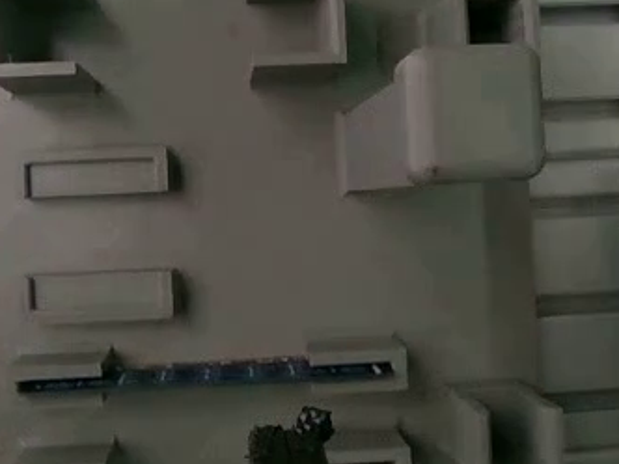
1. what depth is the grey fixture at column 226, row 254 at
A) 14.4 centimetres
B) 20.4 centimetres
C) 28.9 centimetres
C
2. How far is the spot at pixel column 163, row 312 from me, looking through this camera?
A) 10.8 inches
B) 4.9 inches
A
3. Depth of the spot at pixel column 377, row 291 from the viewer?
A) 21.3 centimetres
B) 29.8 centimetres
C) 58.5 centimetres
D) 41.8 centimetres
B
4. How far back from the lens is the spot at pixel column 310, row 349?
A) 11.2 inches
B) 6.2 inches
A
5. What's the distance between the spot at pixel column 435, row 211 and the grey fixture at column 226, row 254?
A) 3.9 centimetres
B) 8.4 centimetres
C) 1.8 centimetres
B
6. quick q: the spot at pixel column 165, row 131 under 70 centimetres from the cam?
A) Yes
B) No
A
